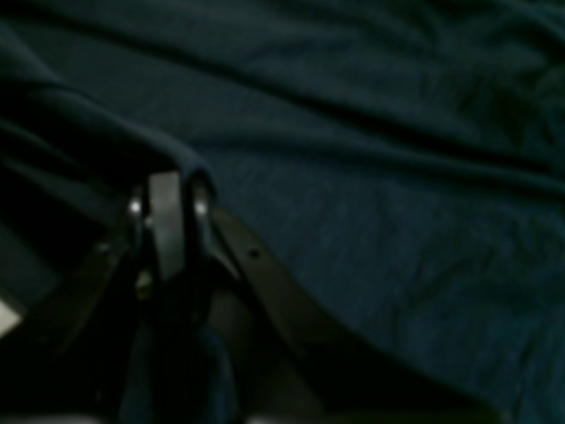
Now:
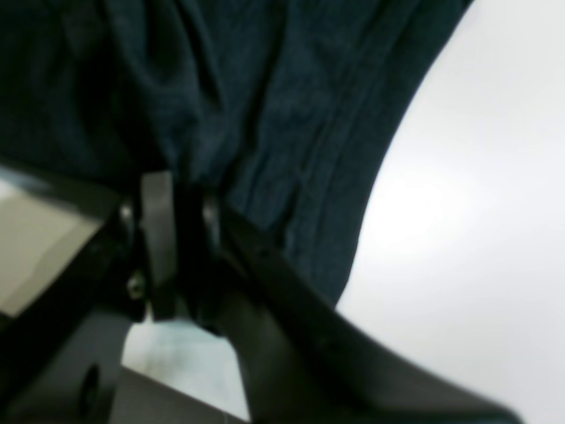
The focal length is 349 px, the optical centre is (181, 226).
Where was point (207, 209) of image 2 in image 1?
on the gripper
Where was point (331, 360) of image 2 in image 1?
on the gripper
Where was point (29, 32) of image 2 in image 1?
out of view
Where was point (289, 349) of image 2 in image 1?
on the gripper
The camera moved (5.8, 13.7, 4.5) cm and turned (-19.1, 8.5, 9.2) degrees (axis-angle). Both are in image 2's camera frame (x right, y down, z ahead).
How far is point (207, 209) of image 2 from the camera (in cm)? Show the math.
Same point in image 1: it moves with the camera, so can't triangulate
Depth ≈ 9.3 cm
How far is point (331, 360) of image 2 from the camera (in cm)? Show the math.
Same point in image 1: it moves with the camera, so can't triangulate
Depth ≈ 5.3 cm
